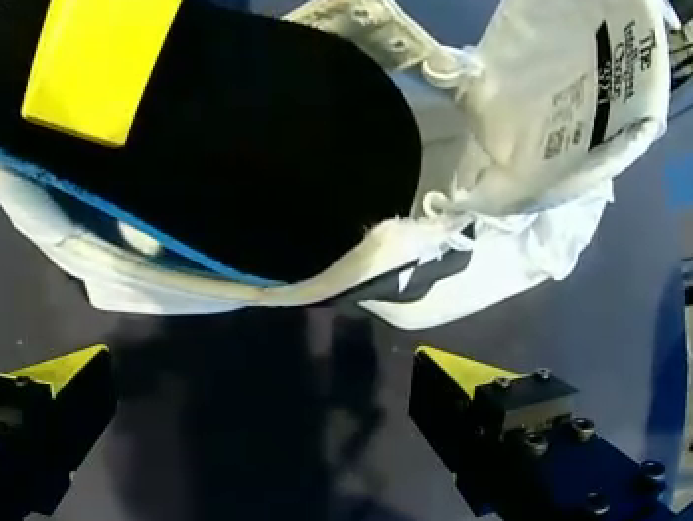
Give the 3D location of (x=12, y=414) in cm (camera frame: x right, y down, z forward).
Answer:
(-5.6, 3.1, 5.4)

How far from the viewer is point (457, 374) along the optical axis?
0.352 feet

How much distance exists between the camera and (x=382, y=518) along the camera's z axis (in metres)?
0.20

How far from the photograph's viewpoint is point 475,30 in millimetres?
267

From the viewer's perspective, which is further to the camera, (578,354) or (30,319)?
(578,354)

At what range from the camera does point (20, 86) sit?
0.05 m

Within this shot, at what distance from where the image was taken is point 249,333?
0.20m

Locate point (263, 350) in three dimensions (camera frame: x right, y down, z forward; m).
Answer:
(-0.039, 0.045, 0.201)

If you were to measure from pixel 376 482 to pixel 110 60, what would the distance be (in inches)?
8.81

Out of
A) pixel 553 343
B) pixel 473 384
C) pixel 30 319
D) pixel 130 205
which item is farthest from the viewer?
pixel 553 343

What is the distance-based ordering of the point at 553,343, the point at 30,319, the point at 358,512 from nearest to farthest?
1. the point at 30,319
2. the point at 358,512
3. the point at 553,343

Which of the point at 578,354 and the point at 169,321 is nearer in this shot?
the point at 169,321

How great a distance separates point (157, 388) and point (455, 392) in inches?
5.78

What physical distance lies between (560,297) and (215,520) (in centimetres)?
24.0

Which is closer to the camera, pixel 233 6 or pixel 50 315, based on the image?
pixel 50 315

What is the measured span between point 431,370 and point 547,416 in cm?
4.1

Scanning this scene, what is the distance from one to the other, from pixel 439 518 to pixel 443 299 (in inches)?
5.49

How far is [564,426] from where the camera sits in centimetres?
8.0

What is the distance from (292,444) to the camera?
19.9 centimetres

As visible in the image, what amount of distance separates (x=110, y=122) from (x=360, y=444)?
197 millimetres

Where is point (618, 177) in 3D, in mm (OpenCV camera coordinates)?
(225, -55, 286)

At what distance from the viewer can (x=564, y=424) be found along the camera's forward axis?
0.265 feet

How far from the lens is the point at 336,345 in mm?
211
